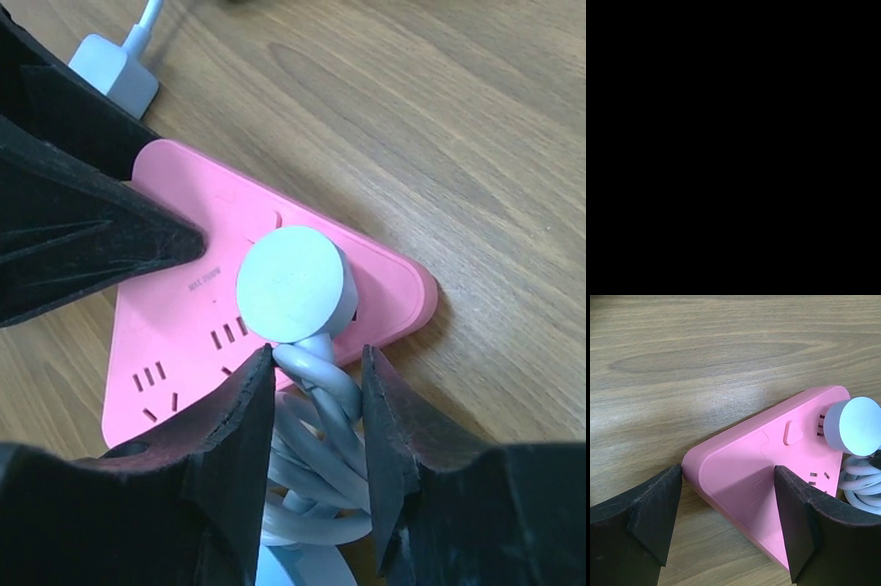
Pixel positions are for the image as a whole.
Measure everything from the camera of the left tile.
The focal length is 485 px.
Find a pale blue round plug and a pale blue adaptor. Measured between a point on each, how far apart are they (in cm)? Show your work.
Pale blue round plug: pixel (288, 284), depth ≈ 14.5 cm
Pale blue adaptor: pixel (116, 68), depth ≈ 25.3 cm
Difference across the image ≈ 15.6 cm
Depth difference = 25.3 − 14.5 = 10.8 cm
Distance = √(difference across the image² + depth difference²) = √(15.6² + 10.8²) = 19.0 cm
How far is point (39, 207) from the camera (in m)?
0.145
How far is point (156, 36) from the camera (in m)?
0.285
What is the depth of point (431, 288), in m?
0.172
